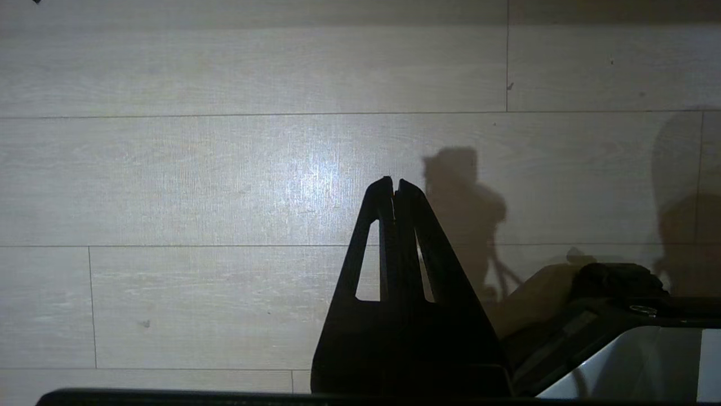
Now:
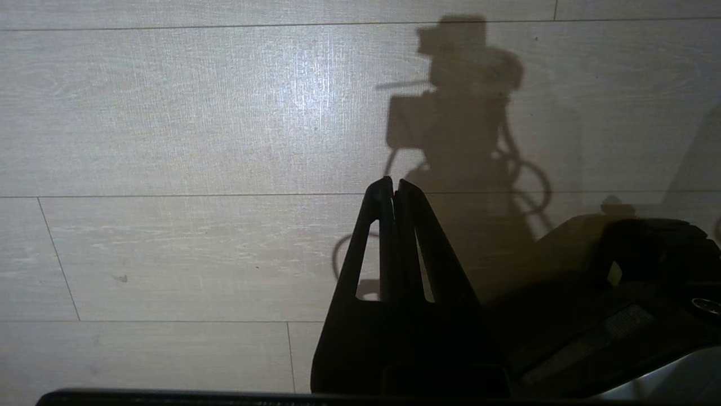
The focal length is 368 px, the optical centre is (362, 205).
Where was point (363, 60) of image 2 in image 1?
[365, 139]
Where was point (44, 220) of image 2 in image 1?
[88, 267]
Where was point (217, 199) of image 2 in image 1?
[241, 249]
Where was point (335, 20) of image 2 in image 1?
[344, 111]
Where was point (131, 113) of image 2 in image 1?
[181, 177]
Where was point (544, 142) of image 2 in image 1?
[511, 202]
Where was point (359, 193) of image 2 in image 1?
hidden
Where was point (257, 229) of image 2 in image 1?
[272, 276]
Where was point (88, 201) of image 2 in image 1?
[130, 250]
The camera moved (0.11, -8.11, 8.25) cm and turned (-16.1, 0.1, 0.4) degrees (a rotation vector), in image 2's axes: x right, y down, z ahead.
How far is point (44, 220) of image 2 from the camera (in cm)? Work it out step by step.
In image 1: (88, 267)
Lens distortion: small
Corrected for the turn = (88, 267) rotated by (16.1, -0.1, -0.4) degrees = (89, 165)
Shift in y = 165 - 220 = -55 px
Pixels from centre = 165 - 205 = -40 px
Depth = (focal length * move down - pixels from centre * move ahead) / shift = (368 * (-8.11) - (-40) * 8.25) / (-55) = (-2984.48 - (-330)) / (-55) = -2654.48 / (-55) = 48.3 cm
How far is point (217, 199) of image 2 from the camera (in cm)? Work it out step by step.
In image 1: (241, 249)
Lens distortion: small
Corrected for the turn = (241, 249) rotated by (16.1, -0.1, -0.4) degrees = (240, 146)
Shift in y = 146 - 199 = -53 px
Pixels from centre = 146 - 205 = -59 px
Depth = (focal length * move down - pixels from centre * move ahead) / shift = (368 * (-8.11) - (-59) * 8.25) / (-53) = (-2984.48 - (-486.75)) / (-53) = -2497.73 / (-53) = 47.1 cm
